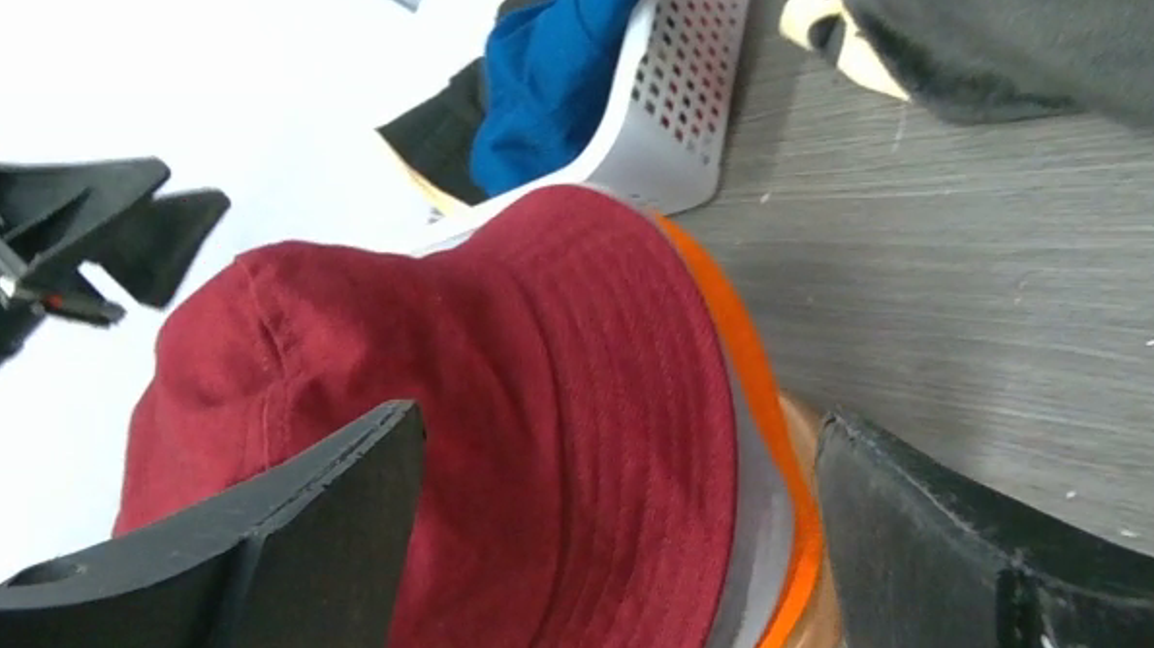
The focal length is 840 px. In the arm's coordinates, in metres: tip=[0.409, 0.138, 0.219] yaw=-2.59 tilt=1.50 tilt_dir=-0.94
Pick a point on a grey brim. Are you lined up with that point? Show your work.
Grey brim: pixel (753, 563)
Going straight down, the gripper lands at: (1095, 618)
Error right in the picture: about -0.057 m
Error up in the picture: about 0.010 m
Picture right, in the arm's axes = (cos(yaw), sin(yaw)) = (cos(-2.59), sin(-2.59)) = (-0.852, -0.524)
Picture up, in the arm's axes = (-sin(yaw), cos(yaw)) = (0.524, -0.852)
Move = error right * picture right + error up * picture up = -0.057 * (-0.852, -0.524) + 0.010 * (0.524, -0.852) = (0.054, 0.021) m
Target = tip + move = (0.409, 0.138) + (0.054, 0.021) = (0.463, 0.159) m
Length of the move = sqrt(0.054^2 + 0.021^2) = 0.058 m
Lined up (within 0.02 m)? 0.058 >= 0.02, so no
